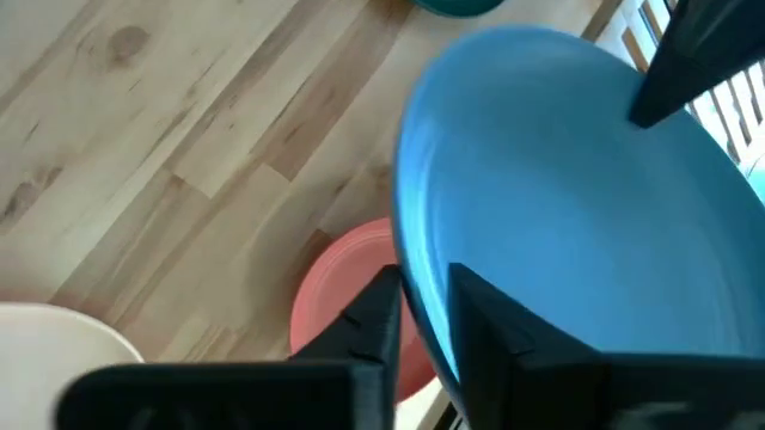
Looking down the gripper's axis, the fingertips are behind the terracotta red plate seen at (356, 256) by 9.6 inches.
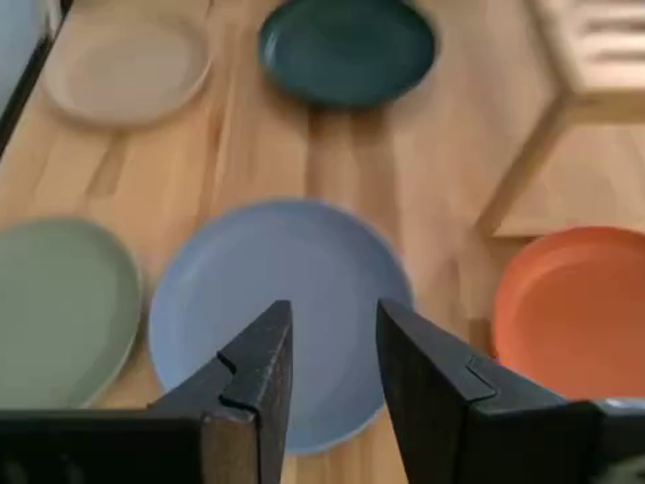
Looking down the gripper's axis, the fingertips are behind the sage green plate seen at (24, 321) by 8.5 inches.
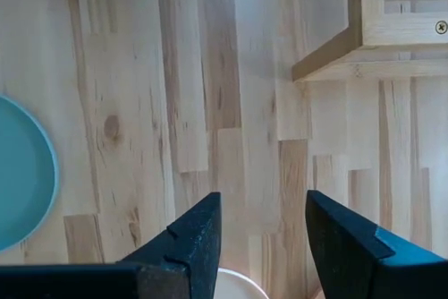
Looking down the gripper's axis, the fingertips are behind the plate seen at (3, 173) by 8.1 inches.
